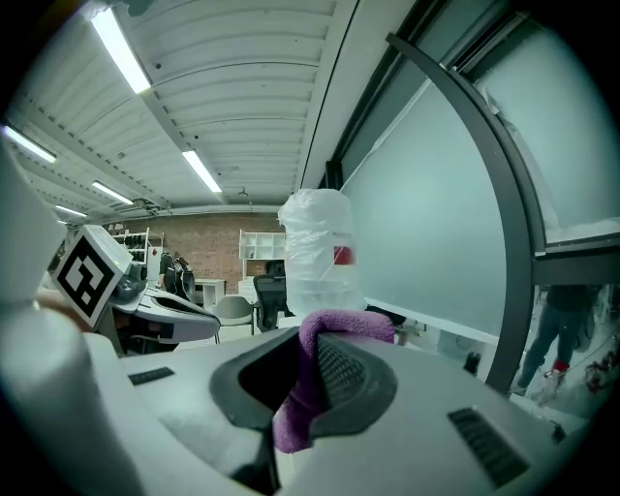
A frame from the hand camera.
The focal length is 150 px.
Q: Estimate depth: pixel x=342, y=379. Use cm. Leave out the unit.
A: 6.5
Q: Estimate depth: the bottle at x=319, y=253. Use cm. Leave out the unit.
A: 40.8
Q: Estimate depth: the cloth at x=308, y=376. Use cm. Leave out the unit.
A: 9.0
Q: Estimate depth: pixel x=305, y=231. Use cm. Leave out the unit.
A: 41.9
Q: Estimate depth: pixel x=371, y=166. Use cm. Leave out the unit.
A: 103.7
